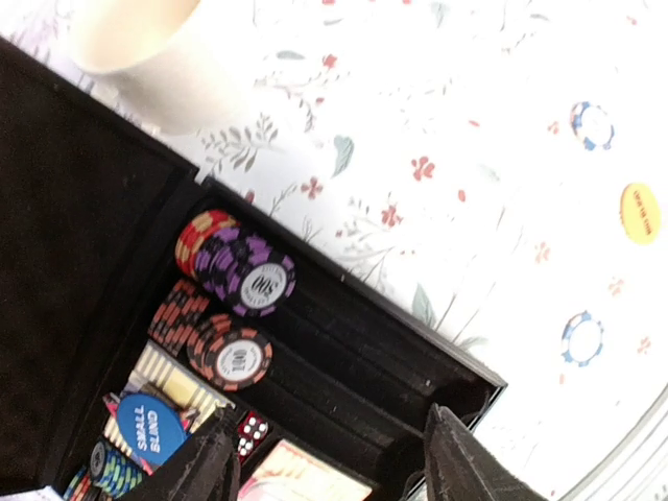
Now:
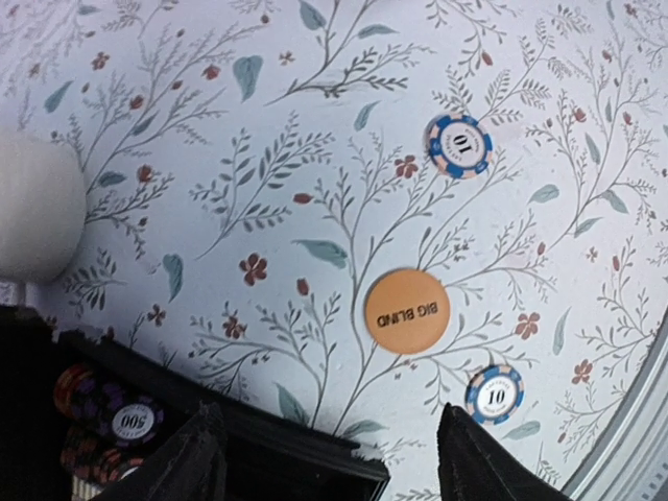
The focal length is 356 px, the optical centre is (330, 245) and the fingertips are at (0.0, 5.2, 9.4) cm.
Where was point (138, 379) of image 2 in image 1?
[290, 239]
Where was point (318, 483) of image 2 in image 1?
[427, 391]
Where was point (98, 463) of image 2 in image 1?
[199, 329]
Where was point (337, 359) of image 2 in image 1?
[475, 270]
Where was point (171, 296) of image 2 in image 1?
[334, 173]
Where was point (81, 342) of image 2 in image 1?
[227, 192]
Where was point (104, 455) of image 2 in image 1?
[211, 320]
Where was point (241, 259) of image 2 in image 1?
[413, 157]
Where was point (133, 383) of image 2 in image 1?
[286, 241]
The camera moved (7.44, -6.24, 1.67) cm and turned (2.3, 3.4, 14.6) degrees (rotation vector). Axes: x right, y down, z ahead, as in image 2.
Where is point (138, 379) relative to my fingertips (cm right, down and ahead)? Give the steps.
In image 1: (290, 239)
Lens distortion: too large to triangulate
Depth ~ 16.3 cm
Right of the camera ~ -10.3 cm
Down from the camera ~ 7.2 cm
From the fingertips = (right, down, depth) - fingertips = (-10.3, 7.2, 16.3) - (0.0, 5.2, 9.4) = (-10.3, 2.0, 6.9) cm
If I closed now, would that point be between the fingertips? no
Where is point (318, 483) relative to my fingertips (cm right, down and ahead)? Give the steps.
In image 1: (427, 391)
Lens distortion: too large to triangulate
Depth ~ 17.6 cm
Right of the camera ~ -0.7 cm
Down from the camera ~ 13.9 cm
From the fingertips = (right, down, depth) - fingertips = (-0.7, 13.9, 17.6) - (0.0, 5.2, 9.4) = (-0.7, 8.7, 8.2) cm
If I closed now, would that point be between the fingertips? no
